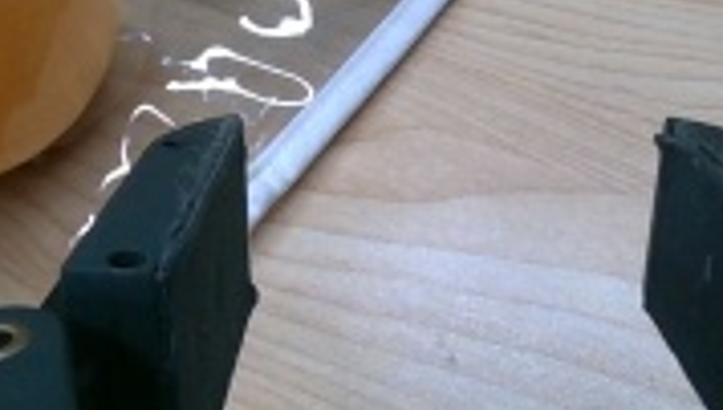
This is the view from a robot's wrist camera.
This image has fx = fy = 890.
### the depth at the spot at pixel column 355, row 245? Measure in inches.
8.2 inches

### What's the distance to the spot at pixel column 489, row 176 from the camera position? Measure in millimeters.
212 millimeters

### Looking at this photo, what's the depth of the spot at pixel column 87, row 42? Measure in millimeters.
228 millimeters

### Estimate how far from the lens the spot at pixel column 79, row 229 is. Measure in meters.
0.232 meters

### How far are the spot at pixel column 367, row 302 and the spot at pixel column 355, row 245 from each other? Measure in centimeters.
1.6 centimeters

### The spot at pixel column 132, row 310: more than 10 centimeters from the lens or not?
No

